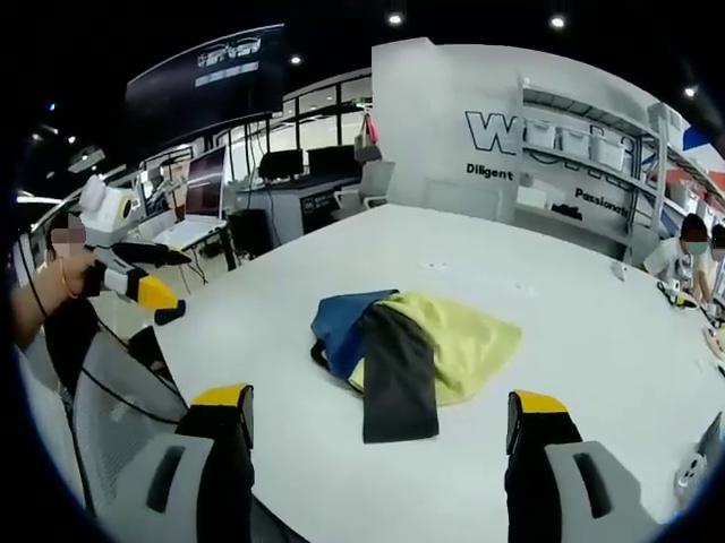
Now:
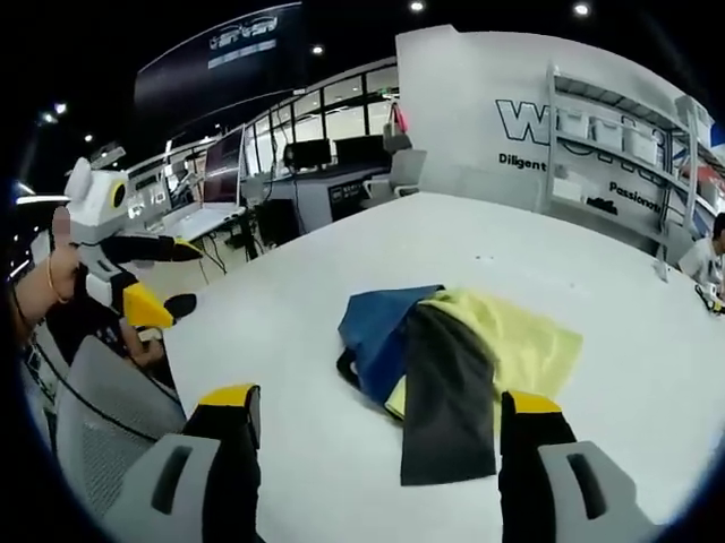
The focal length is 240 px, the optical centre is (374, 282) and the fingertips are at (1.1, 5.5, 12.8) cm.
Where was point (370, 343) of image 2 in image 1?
[336, 335]
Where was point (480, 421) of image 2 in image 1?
[423, 391]
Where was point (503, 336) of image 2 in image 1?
[445, 328]
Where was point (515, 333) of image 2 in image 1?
[457, 326]
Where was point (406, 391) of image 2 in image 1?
[364, 370]
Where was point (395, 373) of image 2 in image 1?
[356, 357]
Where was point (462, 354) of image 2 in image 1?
[407, 341]
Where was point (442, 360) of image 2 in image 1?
[390, 345]
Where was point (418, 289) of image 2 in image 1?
[376, 292]
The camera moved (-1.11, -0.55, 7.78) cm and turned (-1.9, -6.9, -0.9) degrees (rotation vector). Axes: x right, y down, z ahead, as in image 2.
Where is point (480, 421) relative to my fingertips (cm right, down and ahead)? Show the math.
Match in image 1: (423, 391)
Lens distortion: too large to triangulate
Depth ≈ 18.4 cm
Right of the camera ≈ 10.1 cm
Down from the camera ≈ 13.3 cm
Offset = (right, down, depth) − fingertips = (10.1, 13.3, 18.4) − (1.1, 5.5, 12.8) = (9.0, 7.8, 5.6) cm
Is that point where the fingertips would close? no
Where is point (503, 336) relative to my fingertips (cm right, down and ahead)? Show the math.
Match in image 1: (445, 328)
Lens distortion: too large to triangulate
Depth ≈ 28.5 cm
Right of the camera ≈ 17.4 cm
Down from the camera ≈ 7.3 cm
Offset = (right, down, depth) − fingertips = (17.4, 7.3, 28.5) − (1.1, 5.5, 12.8) = (16.3, 1.8, 15.7) cm
Is that point where the fingertips would close? no
